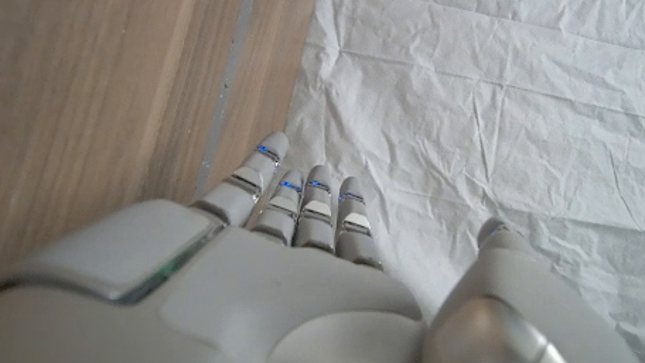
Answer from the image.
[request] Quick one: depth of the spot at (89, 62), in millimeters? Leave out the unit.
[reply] 142
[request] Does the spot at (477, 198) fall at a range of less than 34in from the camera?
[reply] Yes
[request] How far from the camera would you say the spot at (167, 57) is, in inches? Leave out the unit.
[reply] 7.5
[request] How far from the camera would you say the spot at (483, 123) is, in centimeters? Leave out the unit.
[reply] 51.4
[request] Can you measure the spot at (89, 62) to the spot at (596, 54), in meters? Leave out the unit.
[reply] 0.720
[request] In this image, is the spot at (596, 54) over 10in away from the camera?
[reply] Yes
